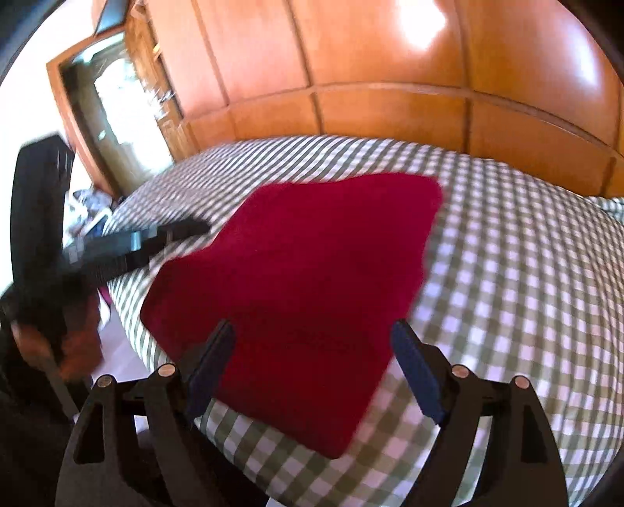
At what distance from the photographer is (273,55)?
44.3cm

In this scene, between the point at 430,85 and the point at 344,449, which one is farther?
the point at 430,85

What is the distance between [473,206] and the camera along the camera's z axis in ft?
0.871

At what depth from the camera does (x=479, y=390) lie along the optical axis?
5.5 cm

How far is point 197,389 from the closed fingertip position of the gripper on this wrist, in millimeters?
74

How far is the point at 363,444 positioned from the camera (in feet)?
0.448

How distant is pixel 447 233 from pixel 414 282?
91 millimetres

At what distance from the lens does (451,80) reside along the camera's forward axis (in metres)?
0.293

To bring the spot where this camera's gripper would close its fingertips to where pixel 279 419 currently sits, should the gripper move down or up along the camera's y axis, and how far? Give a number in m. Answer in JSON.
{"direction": "down", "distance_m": 0.094}

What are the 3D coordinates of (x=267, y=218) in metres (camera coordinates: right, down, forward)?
(-0.055, -0.055, 0.314)

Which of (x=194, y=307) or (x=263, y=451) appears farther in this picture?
(x=194, y=307)

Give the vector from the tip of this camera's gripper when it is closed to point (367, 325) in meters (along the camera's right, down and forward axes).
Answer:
(0.051, 0.020, 0.069)

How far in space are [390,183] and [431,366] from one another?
0.927ft

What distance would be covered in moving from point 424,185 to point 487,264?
14.4cm

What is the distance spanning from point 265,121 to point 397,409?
0.740 metres

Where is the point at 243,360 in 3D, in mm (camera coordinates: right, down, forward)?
(-57, 90, 192)

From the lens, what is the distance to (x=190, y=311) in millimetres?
238

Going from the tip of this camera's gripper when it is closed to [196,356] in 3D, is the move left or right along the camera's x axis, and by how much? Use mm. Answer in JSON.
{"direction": "left", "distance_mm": 44}

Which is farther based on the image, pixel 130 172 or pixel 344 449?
pixel 130 172

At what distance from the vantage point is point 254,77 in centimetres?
52.0

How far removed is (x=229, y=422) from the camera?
169 millimetres

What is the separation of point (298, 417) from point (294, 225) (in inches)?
8.38

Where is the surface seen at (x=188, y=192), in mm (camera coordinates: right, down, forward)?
(-290, -165, 510)

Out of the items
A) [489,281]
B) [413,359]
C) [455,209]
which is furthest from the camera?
[455,209]

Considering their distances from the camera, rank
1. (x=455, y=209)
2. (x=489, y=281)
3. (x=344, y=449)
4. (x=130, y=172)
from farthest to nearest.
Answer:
(x=130, y=172) > (x=455, y=209) > (x=489, y=281) > (x=344, y=449)

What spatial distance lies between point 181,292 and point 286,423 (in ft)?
0.626

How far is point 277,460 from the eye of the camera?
140 millimetres
